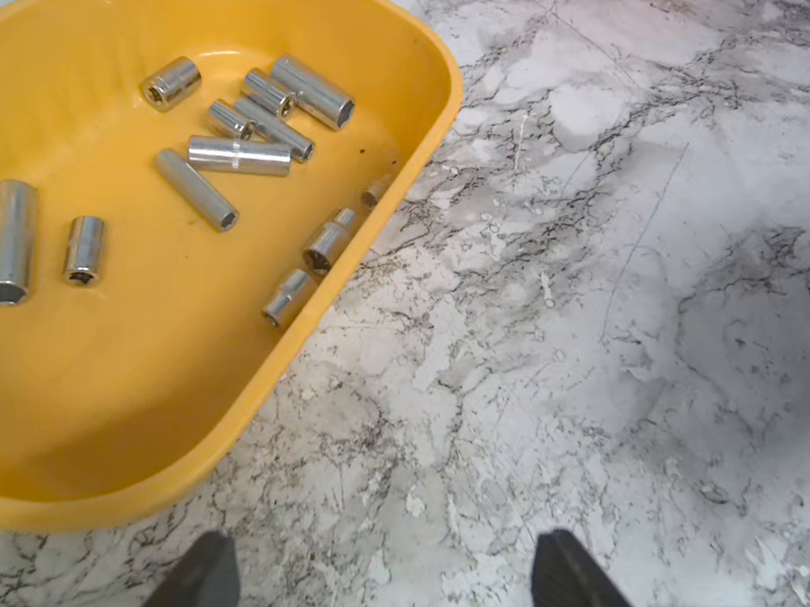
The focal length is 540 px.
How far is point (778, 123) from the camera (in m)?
0.391
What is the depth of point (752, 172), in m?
0.353
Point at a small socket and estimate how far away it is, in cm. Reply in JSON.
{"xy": [173, 84], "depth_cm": 26.3}
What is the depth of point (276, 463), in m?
0.197
